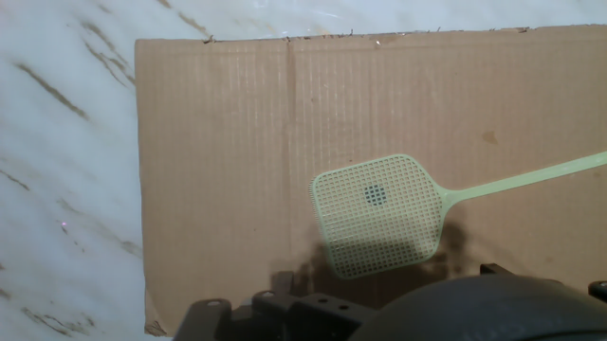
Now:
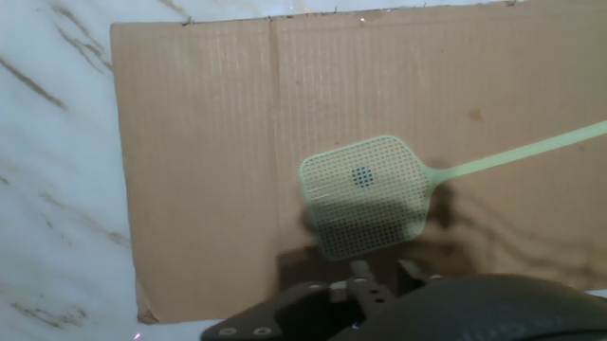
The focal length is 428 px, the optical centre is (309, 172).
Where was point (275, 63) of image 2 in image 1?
[292, 81]
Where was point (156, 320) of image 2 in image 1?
[164, 332]
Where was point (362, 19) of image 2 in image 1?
[377, 42]
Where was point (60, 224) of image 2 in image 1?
[74, 232]
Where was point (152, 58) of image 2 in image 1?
[173, 72]
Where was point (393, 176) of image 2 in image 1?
[405, 195]
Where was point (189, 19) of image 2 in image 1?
[210, 37]
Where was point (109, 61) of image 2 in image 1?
[132, 75]
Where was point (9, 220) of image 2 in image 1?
[26, 225]
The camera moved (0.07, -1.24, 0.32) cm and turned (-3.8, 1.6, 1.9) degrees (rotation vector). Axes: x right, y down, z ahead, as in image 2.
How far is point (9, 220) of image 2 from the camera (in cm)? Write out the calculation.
In image 1: (26, 225)
Lens distortion: small
Corrected for the turn = (26, 225) rotated by (3.8, -1.6, -1.9) degrees = (12, 207)
Parallax in y = 207 − 220 = -13 px
Pixels from centre = 207 − 172 = 35 px
Depth = (focal length × move down − pixels from centre × move ahead) / parallax = (428 × (-1.24) − 35 × 0.32) / (-13) = (-530.72 − 11.2) / (-13) = -541.92 / (-13) = 41.7 cm
